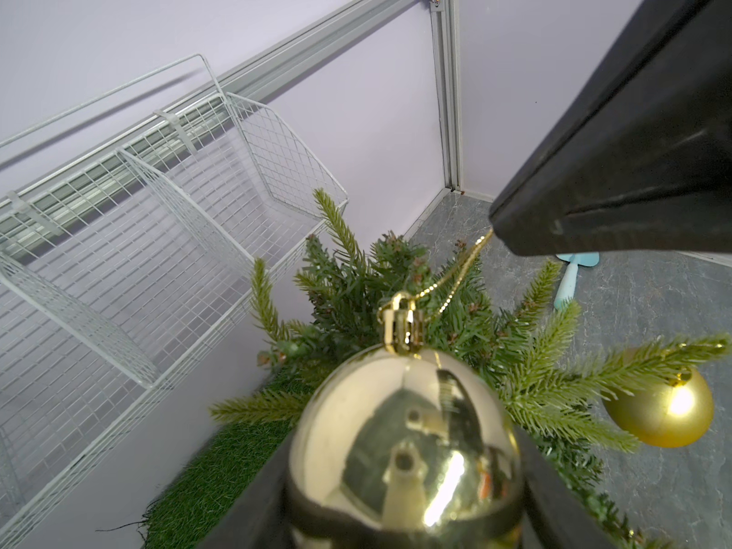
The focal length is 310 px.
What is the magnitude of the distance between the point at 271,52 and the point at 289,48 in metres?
0.022

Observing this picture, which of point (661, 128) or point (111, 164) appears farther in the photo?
point (111, 164)

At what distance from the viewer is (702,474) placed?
1.069ft

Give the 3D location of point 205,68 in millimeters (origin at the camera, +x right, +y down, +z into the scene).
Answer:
(-172, -209, 353)

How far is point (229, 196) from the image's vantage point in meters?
0.421

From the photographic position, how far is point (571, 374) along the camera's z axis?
177 millimetres

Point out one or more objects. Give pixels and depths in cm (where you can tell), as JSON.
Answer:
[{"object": "smooth gold ornament", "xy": [658, 412], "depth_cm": 16.7}, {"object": "mirror-like ornament", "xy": [404, 447]}]

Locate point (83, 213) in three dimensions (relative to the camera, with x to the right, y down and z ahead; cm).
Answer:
(-26.1, -5.3, 31.7)

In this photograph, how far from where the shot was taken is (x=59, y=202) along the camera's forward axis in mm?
299

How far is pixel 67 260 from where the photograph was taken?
0.327 meters

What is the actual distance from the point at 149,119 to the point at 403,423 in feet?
1.271

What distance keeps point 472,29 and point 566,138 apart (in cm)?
64.5

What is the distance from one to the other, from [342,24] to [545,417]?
18.88 inches

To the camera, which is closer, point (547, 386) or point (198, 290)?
point (547, 386)

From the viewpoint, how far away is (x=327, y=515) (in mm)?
62

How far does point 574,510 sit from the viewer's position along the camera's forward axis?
0.059 metres

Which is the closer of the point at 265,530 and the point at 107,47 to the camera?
the point at 265,530

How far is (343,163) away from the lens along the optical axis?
538 mm
